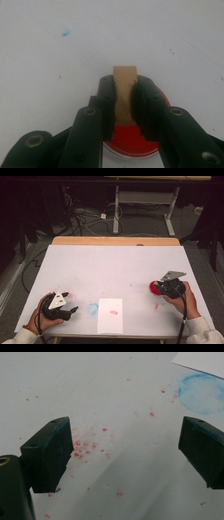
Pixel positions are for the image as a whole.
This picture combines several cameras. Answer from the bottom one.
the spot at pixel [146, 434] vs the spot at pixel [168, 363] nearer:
spot at pixel [146, 434]
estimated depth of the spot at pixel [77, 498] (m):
0.118
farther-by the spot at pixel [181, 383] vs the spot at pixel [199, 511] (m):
0.052
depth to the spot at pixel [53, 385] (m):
0.188
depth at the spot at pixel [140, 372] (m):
0.167
